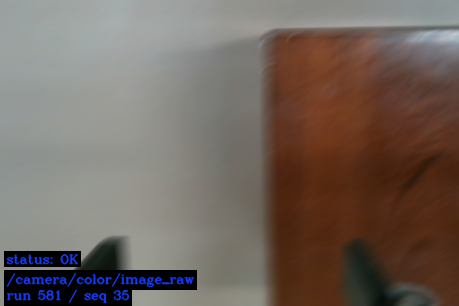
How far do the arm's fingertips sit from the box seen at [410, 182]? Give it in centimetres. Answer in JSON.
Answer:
{"result_cm": 24.8}
